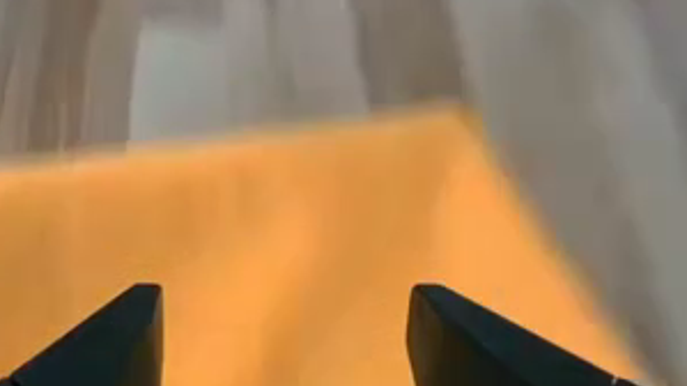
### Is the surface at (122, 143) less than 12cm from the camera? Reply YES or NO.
NO

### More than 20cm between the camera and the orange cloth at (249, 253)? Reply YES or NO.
YES

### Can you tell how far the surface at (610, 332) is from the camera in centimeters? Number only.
25

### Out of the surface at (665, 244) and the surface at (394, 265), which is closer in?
surface at (394, 265)

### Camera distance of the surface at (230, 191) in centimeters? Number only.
24

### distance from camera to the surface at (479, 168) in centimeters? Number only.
27

